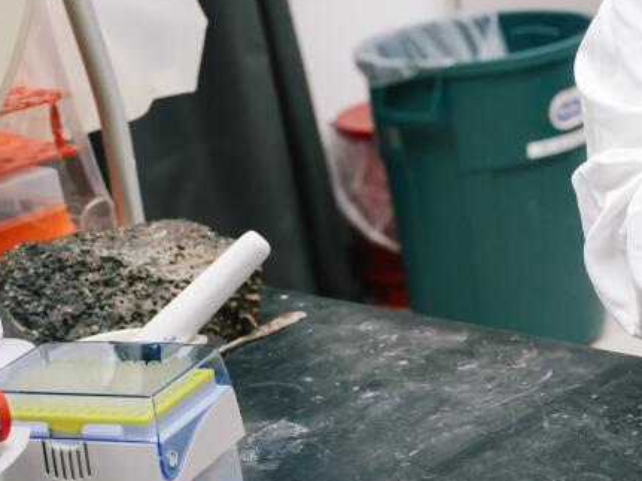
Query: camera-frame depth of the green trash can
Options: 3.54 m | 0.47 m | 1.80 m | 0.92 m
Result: 3.54 m
